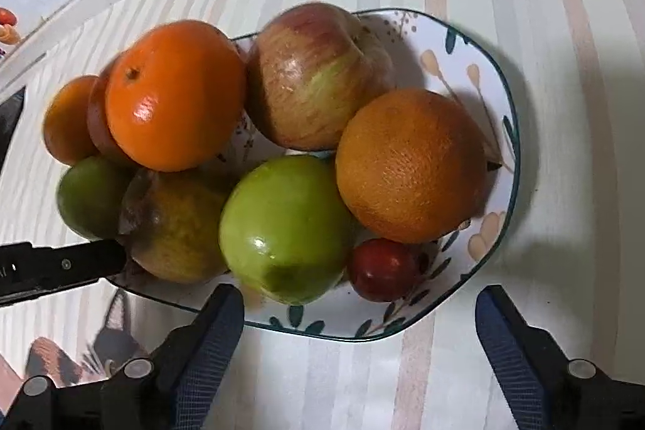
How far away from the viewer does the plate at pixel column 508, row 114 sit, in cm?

14.4 cm from the camera.

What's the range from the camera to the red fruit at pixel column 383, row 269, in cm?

13.9 cm, roughly.

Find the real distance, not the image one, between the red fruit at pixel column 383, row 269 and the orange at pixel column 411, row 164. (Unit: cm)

4.2 cm or so.

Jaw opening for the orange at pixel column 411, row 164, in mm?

It's about 52 mm across.

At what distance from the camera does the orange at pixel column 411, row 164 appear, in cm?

It's 12.0 cm away.

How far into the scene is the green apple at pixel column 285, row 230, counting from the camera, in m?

Approximately 0.133 m.

